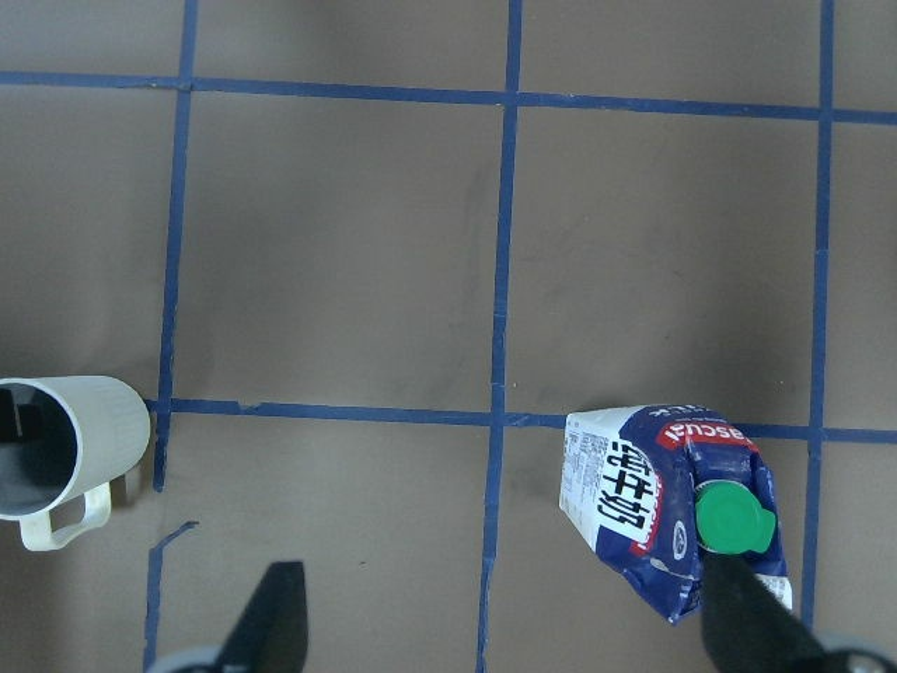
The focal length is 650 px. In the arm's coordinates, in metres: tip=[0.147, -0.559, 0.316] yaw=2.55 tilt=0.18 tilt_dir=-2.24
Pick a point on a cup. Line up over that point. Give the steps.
Cup: pixel (60, 459)
Going straight down, the gripper lands at: (465, 446)
Gap right in the picture ≈ -0.288 m
Gap up in the picture ≈ -0.001 m
Picture right, in the arm's axes = (cos(yaw), sin(yaw)) = (cos(2.55), sin(2.55)) = (-0.830, 0.558)
Picture up, in the arm's axes = (-sin(yaw), cos(yaw)) = (-0.558, -0.830)
Move = gap right × picture right + gap up × picture up = -0.288 × (-0.830, 0.558) + (-0.001) × (-0.558, -0.830) = (0.240, -0.160) m
Goal = tip + move = (0.147, -0.559) + (0.240, -0.160) = (0.387, -0.719) m
Distance to move = √(0.240² + (-0.160)²) = 0.288 m
Lined up before the move (within 0.02 m)? 0.288 ≥ 0.02, so no
